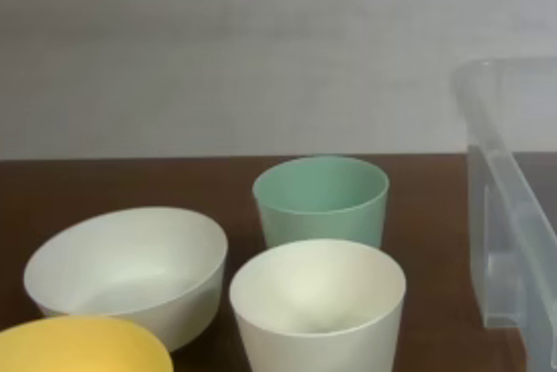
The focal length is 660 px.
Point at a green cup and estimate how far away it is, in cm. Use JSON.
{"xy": [319, 195], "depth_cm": 41.0}
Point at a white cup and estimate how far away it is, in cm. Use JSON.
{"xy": [315, 292], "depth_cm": 33.1}
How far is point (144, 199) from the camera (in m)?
0.570
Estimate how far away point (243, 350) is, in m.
0.384
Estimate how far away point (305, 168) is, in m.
0.406
